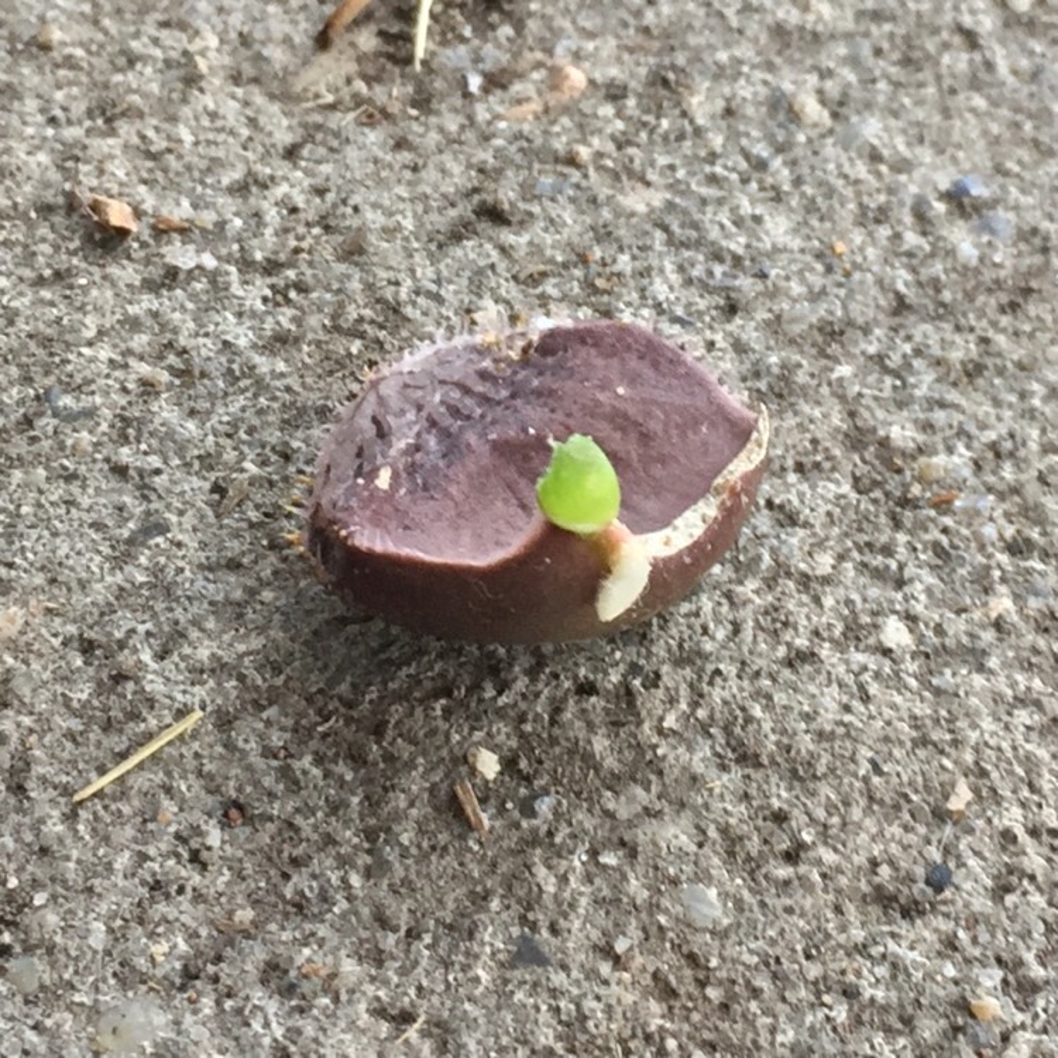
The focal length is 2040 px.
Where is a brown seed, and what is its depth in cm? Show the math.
Location: (493, 470)
Edges: (311, 525), (763, 445)
Size in the image = √((763 − 311)² + (525 − 445)²) = 459 px
Actual size ≈ 1.7 cm
Depth = focal length × actual size ÷ size in the image = 2040 × 1.7 ÷ 459 = 7.6 cm
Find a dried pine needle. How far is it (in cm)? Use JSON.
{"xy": [140, 755], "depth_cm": 7.9}
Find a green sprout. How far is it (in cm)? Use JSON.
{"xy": [579, 487], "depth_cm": 6.9}
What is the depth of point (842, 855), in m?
0.080
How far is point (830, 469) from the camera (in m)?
0.089
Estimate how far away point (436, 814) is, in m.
0.079
